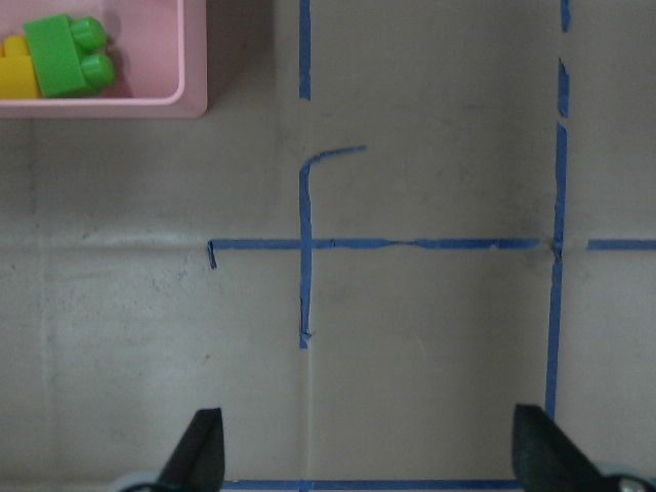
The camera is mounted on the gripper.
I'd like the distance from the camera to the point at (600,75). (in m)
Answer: Roughly 0.436m
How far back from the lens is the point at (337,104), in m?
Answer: Roughly 0.438m
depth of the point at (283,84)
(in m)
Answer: Roughly 0.437m
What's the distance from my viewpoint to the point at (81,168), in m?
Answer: Roughly 0.444m
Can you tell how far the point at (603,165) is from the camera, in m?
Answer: Roughly 0.443m
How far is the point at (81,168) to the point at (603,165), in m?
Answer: Roughly 0.486m
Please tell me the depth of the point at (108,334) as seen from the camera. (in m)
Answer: Roughly 0.457m
